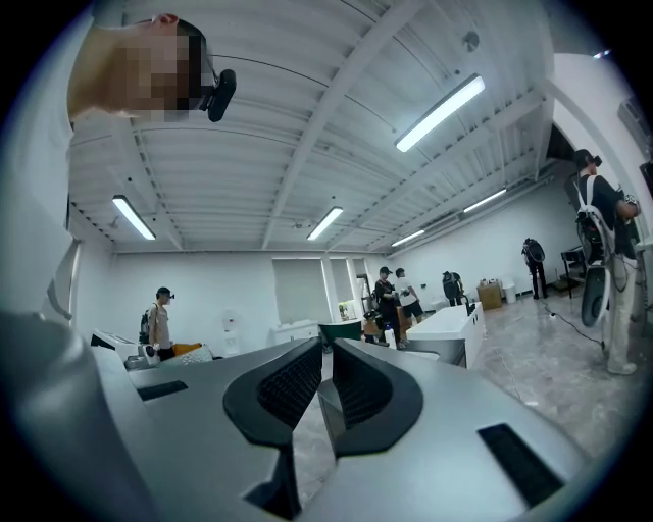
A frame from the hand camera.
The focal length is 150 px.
1. how far away is the spot at (295, 305) from the camera in this shot
Report lengths in feet. Return JSON.
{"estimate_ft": 12.8}
2. Estimate the distance from the camera to the spot at (232, 263). Report lengths in feet. Return JSON.
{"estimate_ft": 11.0}
3. Tell me whether the spot at (288, 340) is closer to the camera than the spot at (272, 162). Return JSON.
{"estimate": false}
4. Tell me how far into the scene the spot at (355, 216) sits, measured from the camera. Report lengths in feet. Return JSON.
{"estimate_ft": 11.2}
